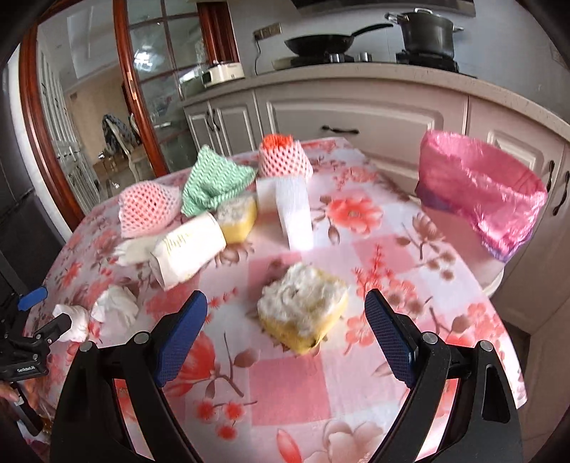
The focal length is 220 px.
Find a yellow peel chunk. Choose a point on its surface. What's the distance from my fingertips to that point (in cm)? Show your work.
Where the fingertips would meet: at (288, 296), depth ~ 12.9 cm
Yellow peel chunk: at (303, 313), depth ~ 15.5 cm
Forward = object depth - fingertip depth = 15.5 - 12.9 = 2.6 cm
Right of the fingertips ~ 1.1 cm
Down from the fingertips ~ 2.1 cm
Straight-line distance = sqrt(forward**2 + right**2 + down**2) = sqrt(2.6**2 + 1.1**2 + 2.1**2) = 3.5 cm
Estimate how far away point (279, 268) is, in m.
0.227
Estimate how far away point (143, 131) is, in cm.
114.6
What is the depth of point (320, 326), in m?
0.149
